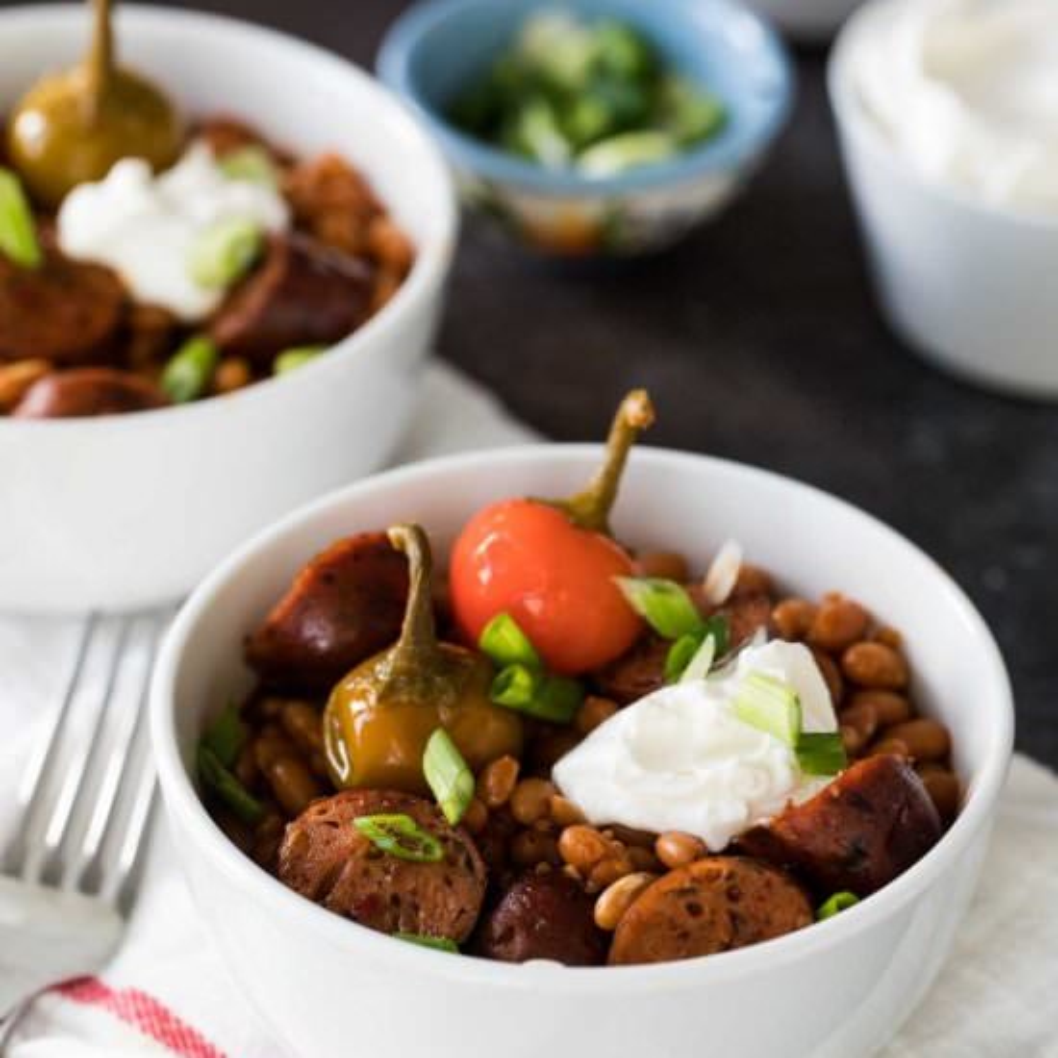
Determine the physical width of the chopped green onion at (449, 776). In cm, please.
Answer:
0.7 centimeters.
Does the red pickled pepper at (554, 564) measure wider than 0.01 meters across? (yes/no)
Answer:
Yes.
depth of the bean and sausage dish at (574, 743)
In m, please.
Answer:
0.501 meters.
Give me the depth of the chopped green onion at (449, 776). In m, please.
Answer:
0.479 meters.
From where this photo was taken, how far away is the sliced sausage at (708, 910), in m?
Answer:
0.456 meters.
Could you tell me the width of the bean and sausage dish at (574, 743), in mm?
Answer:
117 millimeters.
